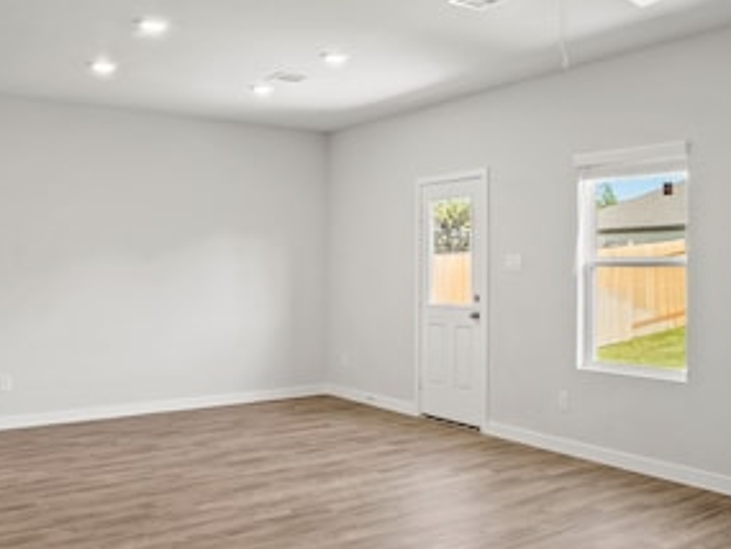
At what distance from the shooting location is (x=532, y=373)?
19.3ft

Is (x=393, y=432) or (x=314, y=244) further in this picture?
(x=314, y=244)

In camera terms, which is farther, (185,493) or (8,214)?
(8,214)

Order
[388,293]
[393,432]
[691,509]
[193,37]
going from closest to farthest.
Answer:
[691,509], [193,37], [393,432], [388,293]

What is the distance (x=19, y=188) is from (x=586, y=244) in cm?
459

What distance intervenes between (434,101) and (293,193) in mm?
2015

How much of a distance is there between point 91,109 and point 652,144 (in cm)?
474

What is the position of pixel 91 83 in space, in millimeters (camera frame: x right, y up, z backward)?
(-2066, 1467, -6278)

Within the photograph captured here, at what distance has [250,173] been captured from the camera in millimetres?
7869

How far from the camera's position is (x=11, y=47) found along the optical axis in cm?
533

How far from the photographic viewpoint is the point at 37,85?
638 cm

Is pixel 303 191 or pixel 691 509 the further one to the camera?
pixel 303 191

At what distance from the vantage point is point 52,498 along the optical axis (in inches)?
186

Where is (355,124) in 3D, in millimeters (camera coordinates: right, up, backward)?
(-71, 1482, -7837)

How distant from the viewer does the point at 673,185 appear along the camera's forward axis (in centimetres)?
491

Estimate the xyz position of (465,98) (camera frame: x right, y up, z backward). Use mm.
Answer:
(854, 1466, -6540)

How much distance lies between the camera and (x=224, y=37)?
16.3ft

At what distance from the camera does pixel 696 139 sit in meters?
4.66

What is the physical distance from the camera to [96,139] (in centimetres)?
710

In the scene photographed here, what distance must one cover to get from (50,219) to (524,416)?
4234 millimetres

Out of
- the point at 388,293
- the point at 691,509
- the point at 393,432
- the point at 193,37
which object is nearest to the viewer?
the point at 691,509

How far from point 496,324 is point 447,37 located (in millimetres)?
2387

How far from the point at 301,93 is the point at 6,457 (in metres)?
3.43
